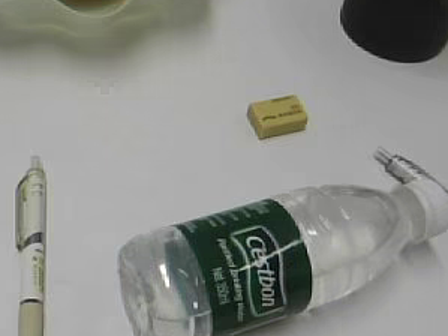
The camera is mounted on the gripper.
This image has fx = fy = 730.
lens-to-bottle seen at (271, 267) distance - 339 mm
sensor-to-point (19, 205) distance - 397 mm
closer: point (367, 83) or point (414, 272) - point (414, 272)
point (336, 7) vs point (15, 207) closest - point (15, 207)
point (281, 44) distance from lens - 518 mm
